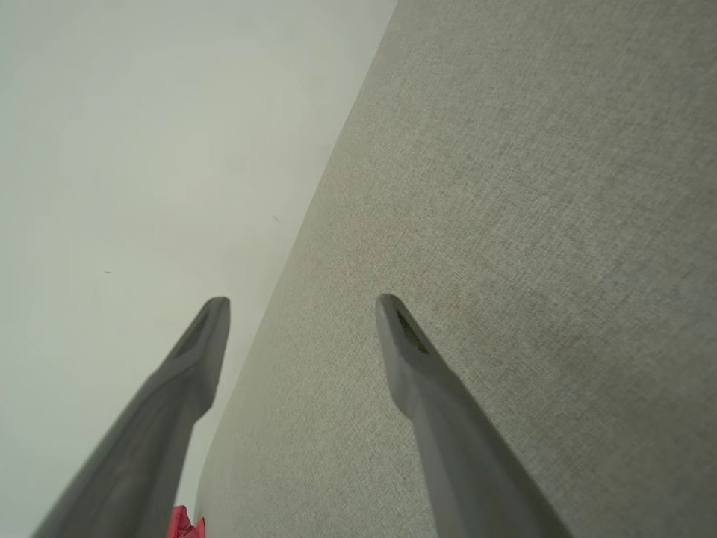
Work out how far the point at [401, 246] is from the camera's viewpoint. 237 millimeters.
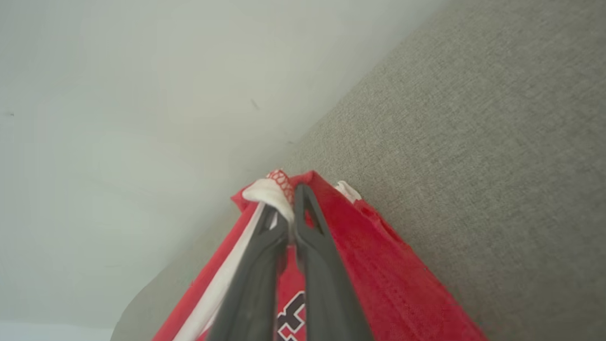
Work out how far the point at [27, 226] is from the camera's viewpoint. 490 millimeters.
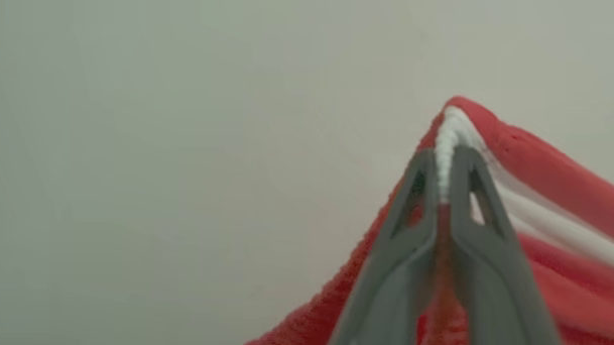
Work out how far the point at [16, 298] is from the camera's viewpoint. 340 millimeters.
